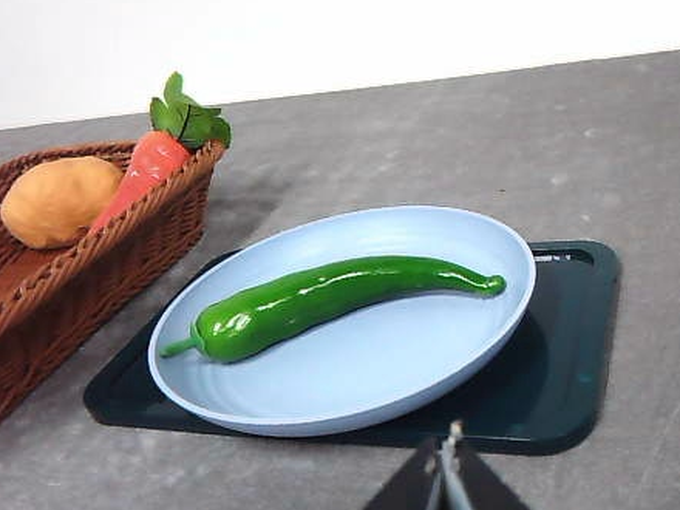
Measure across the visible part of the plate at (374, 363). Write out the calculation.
Real size ~ 19.0 cm
Edges: (158, 385), (533, 259)
Apparent size = sqrt((533 - 158)**2 + (385 - 259)**2) = 396 px
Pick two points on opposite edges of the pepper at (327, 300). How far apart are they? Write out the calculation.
Real size ~ 14.5 cm
Edges: (189, 336), (461, 266)
Apparent size = sqrt((461 - 189)**2 + (336 - 266)**2) = 281 px
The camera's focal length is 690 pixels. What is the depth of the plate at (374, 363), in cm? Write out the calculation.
Distance from the camera = focal length * real size / apparent size = 690 * 19.0 / 396 = 33.1 cm
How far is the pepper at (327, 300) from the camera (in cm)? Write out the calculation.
Distance from the camera = focal length * real size / apparent size = 690 * 14.5 / 281 = 35.6 cm
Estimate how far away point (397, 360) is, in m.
0.344
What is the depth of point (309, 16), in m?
0.727
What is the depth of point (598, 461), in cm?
27.7
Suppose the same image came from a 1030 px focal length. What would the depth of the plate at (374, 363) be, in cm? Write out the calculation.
Distance from the camera = focal length * real size / apparent size = 1030 * 19.0 / 396 = 49.4 cm
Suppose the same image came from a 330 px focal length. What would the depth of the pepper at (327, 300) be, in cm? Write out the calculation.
Distance from the camera = focal length * real size / apparent size = 330 * 14.5 / 281 = 17.0 cm
